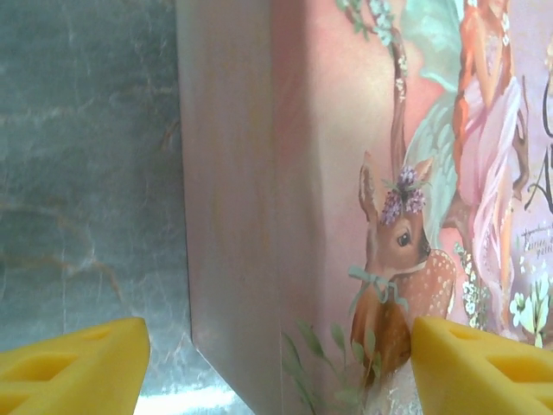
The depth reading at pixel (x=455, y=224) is 4 inches.
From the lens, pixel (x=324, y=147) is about 3 inches away.
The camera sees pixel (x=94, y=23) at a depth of 5 inches.
